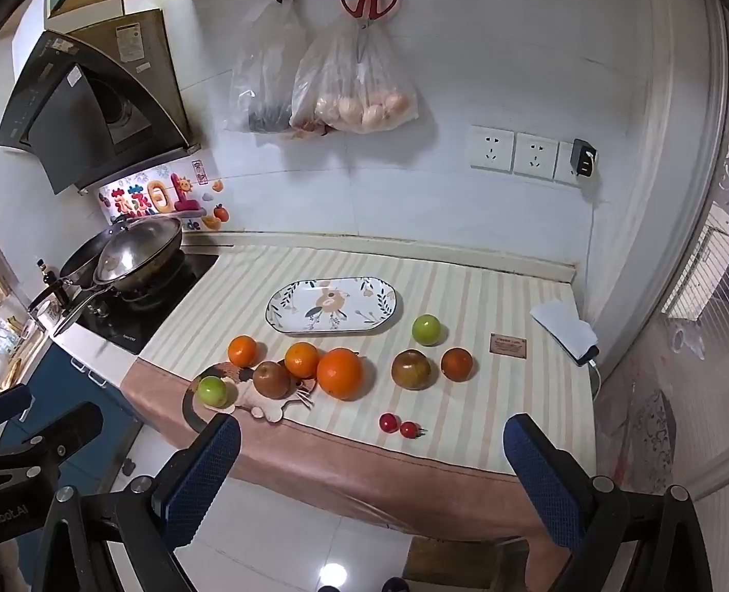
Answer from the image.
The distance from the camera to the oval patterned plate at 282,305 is 690 mm.
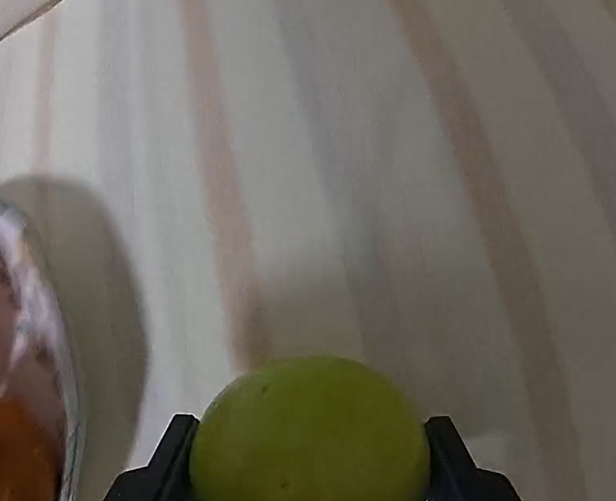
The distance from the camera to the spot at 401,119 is 152 mm.
